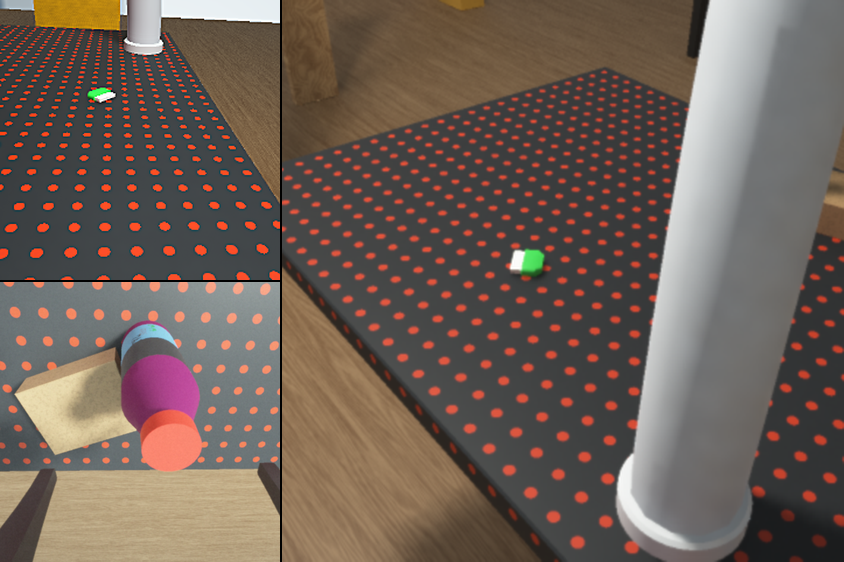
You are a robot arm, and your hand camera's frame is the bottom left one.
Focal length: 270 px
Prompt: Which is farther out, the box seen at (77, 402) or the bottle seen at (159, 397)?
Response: box

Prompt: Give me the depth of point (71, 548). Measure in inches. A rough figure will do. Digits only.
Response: 60

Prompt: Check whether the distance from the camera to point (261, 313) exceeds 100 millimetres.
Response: yes

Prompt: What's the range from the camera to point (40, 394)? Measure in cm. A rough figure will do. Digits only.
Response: 25

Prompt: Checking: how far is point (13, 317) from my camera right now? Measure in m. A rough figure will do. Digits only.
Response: 0.25

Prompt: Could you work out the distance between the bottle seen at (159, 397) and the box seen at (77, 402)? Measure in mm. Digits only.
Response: 131

